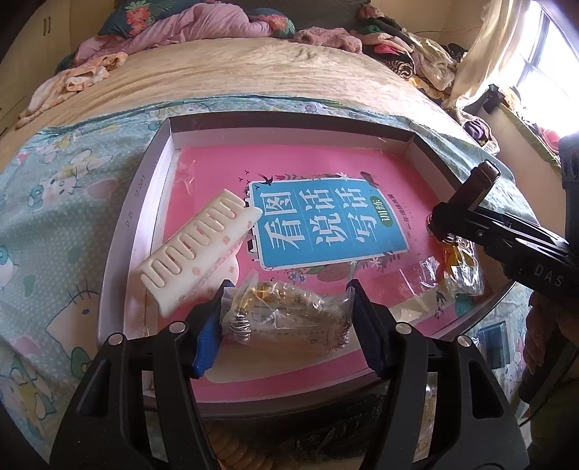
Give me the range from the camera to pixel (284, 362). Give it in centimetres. Approximately 10 cm.
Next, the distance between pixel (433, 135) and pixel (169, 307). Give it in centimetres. 48 cm or so.
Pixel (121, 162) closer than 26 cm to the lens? Yes.
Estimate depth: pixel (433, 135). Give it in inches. 13 in from the camera.
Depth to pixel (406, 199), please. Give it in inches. The camera is 8 in from pixel (406, 199).
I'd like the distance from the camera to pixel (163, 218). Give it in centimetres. It's about 15 cm away.
